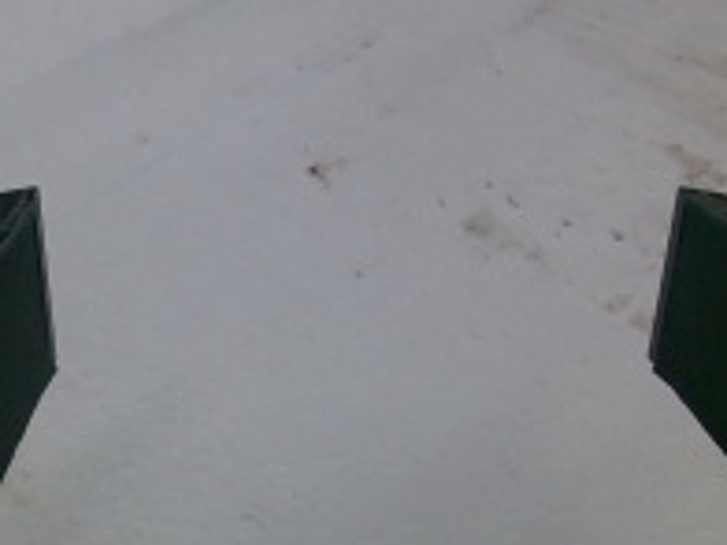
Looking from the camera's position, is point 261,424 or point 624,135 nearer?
point 261,424

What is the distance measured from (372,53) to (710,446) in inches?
6.95

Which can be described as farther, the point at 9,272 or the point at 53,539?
the point at 53,539

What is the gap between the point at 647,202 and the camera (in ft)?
0.810

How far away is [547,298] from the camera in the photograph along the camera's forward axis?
0.218 m

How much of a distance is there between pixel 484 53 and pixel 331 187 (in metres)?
0.096

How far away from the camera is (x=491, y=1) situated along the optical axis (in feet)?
1.074

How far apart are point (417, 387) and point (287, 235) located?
60mm

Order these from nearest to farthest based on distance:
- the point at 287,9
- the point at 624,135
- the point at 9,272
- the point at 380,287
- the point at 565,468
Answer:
the point at 9,272
the point at 565,468
the point at 380,287
the point at 624,135
the point at 287,9

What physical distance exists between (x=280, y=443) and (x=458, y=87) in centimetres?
15.4

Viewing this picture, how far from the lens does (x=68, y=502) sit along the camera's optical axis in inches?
6.64

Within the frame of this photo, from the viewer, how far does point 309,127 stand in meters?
0.263

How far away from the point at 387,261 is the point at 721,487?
9.4 centimetres

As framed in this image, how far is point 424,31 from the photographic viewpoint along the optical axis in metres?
0.310

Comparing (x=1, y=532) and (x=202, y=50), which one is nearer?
(x=1, y=532)

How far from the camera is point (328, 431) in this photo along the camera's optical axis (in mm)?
186

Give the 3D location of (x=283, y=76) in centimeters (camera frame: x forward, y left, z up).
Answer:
(28.4, 2.9, 7.0)

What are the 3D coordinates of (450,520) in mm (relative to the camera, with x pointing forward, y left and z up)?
(173, -17, -51)

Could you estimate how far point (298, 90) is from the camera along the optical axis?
0.278 meters

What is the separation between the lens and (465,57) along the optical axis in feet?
0.979

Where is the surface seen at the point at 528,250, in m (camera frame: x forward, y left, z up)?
(0.230, -0.045, 0.007)

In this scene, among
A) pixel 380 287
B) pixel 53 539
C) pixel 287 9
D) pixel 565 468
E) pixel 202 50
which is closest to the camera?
pixel 53 539

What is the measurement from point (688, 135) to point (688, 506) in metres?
0.136
